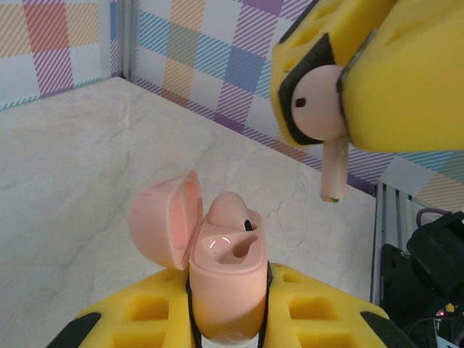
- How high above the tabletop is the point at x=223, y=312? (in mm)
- It's 265 millimetres up.
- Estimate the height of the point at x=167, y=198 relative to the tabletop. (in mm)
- Its height is 280 millimetres.
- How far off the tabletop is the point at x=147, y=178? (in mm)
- It's 0 millimetres up.
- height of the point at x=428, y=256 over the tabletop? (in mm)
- Its height is 110 millimetres.
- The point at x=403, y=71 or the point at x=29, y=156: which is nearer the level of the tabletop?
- It's the point at x=29, y=156.
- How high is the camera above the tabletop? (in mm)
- The camera is at 328 millimetres.
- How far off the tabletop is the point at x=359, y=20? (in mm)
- It's 323 millimetres up.
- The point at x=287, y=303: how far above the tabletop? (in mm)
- It's 271 millimetres up.
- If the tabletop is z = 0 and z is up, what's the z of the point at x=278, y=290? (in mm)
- It's 268 millimetres up.
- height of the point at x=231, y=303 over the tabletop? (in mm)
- It's 267 millimetres up.
